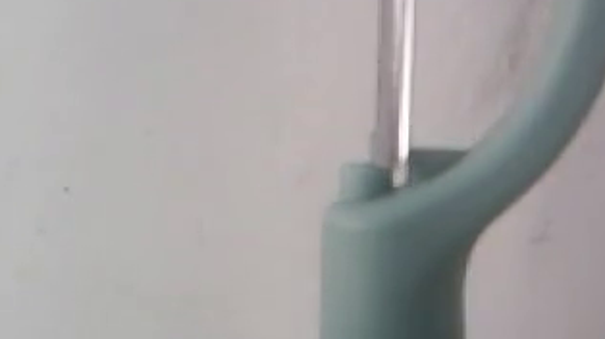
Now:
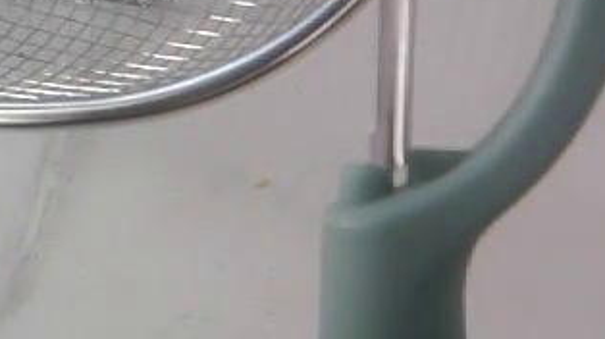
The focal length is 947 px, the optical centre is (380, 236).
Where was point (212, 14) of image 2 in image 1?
out of view
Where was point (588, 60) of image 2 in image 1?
moved
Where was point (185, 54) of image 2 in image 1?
out of view
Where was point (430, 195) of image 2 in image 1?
moved
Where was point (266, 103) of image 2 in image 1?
out of view
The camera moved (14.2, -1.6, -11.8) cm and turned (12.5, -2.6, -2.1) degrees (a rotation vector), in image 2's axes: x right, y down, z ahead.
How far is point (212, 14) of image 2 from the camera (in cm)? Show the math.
Same point in image 1: out of view, so can't triangulate
Depth by eye: about 27.1 cm
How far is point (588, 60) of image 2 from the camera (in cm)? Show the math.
Same point in image 1: it moved, so can't triangulate
Depth by eye: about 10.9 cm
